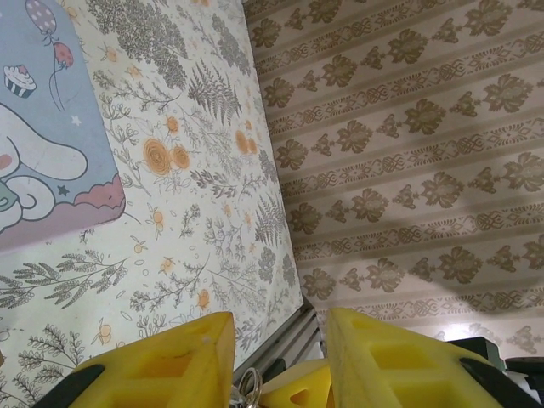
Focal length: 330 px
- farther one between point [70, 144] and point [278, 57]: point [278, 57]
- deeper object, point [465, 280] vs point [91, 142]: point [465, 280]
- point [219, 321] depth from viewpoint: 3.2 inches
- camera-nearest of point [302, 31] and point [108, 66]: point [108, 66]
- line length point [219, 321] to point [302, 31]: 29.3 inches
